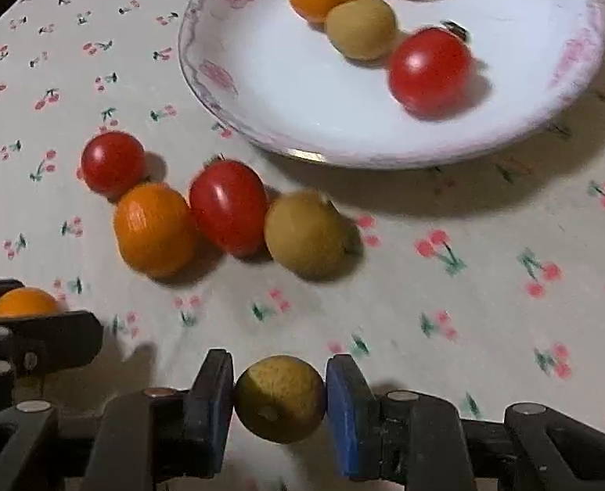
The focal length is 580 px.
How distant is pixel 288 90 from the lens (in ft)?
0.834

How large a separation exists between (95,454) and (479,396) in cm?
13.9

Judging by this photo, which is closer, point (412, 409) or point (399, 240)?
point (412, 409)

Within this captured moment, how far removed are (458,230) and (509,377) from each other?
5.9cm

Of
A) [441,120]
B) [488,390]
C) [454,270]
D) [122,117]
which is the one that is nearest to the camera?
[488,390]

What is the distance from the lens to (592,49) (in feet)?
0.645

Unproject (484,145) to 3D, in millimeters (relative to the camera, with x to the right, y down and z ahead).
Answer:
(60, -33, 184)

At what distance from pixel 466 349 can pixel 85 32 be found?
11.12 inches

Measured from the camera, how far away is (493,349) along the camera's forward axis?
0.614 ft

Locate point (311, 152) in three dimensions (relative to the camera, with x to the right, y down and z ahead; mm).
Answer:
(3, -32, 199)

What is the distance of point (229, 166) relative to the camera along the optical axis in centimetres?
21.7

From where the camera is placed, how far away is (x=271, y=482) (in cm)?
18.1

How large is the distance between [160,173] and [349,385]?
0.164m

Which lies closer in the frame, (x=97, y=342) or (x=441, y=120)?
(x=97, y=342)

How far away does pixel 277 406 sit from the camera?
0.446 ft

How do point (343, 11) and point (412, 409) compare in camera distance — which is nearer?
point (412, 409)

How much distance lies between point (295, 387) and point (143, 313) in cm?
10.3

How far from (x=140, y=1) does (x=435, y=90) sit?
0.208 meters

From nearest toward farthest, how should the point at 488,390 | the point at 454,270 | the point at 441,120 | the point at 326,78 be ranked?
the point at 488,390, the point at 454,270, the point at 441,120, the point at 326,78

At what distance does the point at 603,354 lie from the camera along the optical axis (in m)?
0.177

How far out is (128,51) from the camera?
302mm

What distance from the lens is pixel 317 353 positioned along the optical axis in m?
0.200

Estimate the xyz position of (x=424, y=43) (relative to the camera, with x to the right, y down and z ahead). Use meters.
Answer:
(0.048, -0.079, 0.215)
